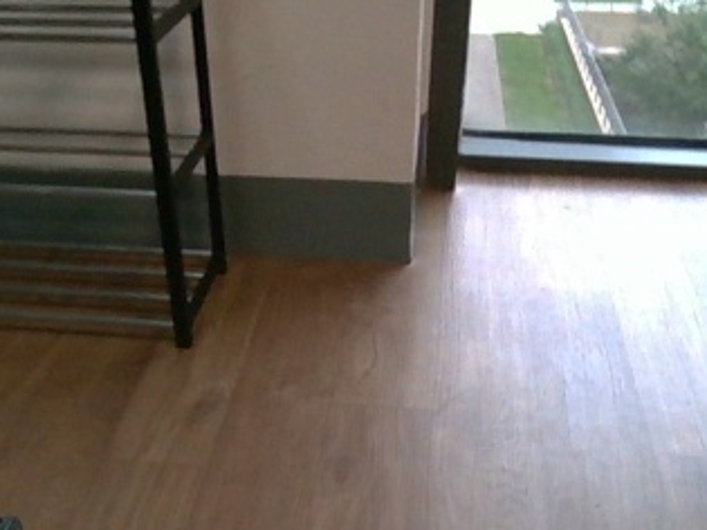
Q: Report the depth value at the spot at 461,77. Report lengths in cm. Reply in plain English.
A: From where the picture was taken, the spot at 461,77 is about 137.2 cm away.
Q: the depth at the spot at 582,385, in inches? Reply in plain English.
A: In this image, the depth of the spot at 582,385 is roughly 38.8 in.
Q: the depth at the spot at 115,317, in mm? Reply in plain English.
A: In camera coordinates, the spot at 115,317 has a depth of 1074 mm.
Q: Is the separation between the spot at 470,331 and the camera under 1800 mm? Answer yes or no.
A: yes
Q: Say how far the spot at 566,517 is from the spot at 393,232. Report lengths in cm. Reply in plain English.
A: Measured point to point, the spot at 566,517 and the spot at 393,232 are 53.1 cm apart.
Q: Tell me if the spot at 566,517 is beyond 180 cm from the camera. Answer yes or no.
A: no
